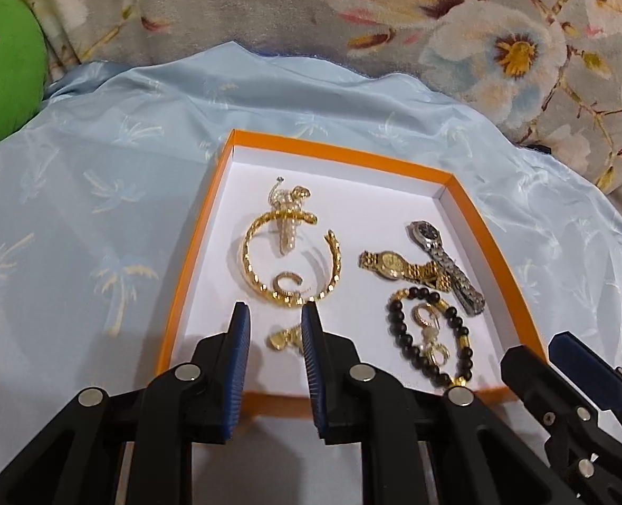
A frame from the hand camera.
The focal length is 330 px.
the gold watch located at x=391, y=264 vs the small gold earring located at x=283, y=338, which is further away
The gold watch
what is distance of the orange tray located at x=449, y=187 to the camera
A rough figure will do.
28 cm
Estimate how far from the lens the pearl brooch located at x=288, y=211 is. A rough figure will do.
20 cm
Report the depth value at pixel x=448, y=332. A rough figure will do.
19 cm
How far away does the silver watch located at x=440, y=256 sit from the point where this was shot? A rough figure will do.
23 cm
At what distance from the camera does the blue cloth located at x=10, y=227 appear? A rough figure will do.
15 cm
